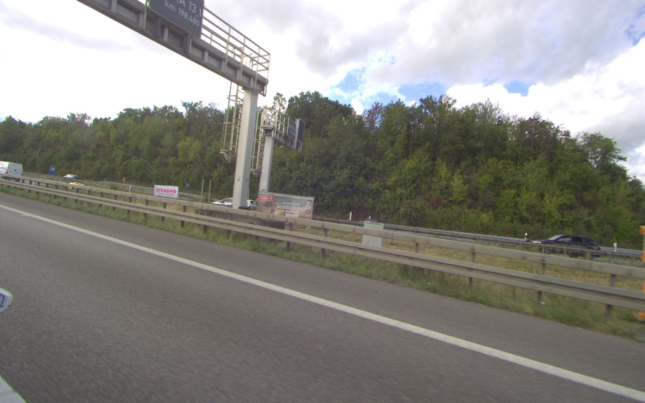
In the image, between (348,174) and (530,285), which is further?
(348,174)

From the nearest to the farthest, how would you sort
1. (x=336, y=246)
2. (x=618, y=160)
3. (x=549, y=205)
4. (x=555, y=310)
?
(x=555, y=310), (x=336, y=246), (x=549, y=205), (x=618, y=160)

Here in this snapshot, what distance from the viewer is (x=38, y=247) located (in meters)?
6.96

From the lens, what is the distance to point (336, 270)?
8622mm

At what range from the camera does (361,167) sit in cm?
5848

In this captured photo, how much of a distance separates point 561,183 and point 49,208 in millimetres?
69274

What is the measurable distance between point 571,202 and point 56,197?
66238 mm

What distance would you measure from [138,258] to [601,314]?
954cm

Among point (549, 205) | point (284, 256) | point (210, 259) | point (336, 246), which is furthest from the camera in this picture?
point (549, 205)

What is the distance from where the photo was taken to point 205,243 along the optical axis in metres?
10.7

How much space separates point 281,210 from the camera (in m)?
20.3

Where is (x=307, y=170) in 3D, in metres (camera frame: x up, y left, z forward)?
(6.75, 2.83, 58.49)

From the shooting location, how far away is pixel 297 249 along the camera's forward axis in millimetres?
11031

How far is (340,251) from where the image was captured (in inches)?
351

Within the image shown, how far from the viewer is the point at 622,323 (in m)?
6.09

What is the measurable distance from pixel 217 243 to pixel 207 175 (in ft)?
194

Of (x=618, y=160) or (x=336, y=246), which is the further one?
(x=618, y=160)

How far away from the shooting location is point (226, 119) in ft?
45.5

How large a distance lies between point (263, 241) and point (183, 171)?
2550 inches

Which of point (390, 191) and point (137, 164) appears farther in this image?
point (137, 164)

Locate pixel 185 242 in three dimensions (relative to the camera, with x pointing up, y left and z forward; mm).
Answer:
(-959, 4261, 10230)

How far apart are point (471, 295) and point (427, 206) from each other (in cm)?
4716

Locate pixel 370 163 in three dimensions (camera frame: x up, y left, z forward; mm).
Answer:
(8535, -8757, 62087)
